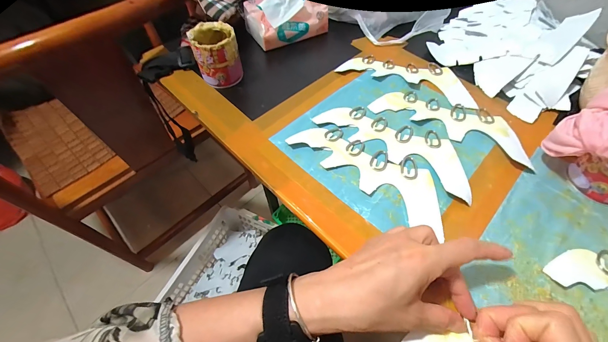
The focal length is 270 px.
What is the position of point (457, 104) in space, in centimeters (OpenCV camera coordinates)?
(22.5, -9.8, 39.0)

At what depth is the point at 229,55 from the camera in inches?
15.26

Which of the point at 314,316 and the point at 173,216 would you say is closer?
the point at 314,316

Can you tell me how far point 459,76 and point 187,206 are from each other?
3.621 ft

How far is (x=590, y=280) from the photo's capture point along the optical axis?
0.833 feet

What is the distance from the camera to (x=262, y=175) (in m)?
0.333

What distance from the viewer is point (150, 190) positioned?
0.978 meters

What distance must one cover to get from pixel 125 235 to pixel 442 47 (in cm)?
114.2

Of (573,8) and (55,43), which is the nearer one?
(55,43)

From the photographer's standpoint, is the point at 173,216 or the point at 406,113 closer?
the point at 406,113

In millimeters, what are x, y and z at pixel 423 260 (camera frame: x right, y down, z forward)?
(93, 70, 207)

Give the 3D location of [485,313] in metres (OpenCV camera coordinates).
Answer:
(0.148, 0.116, 0.218)

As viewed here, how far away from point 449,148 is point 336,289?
0.810 ft

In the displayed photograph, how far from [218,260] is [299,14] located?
0.742 metres

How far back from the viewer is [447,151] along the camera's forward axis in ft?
1.129

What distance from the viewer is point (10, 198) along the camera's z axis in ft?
1.495

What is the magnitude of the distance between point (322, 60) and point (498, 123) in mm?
302

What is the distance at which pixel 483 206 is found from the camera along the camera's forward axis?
0.306 metres

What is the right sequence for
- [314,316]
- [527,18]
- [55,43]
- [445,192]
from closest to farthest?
[314,316], [445,192], [55,43], [527,18]

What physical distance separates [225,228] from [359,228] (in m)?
0.712

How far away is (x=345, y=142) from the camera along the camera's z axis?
357 mm

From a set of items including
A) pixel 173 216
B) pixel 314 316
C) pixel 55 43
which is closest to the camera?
pixel 314 316

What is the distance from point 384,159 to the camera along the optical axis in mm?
340
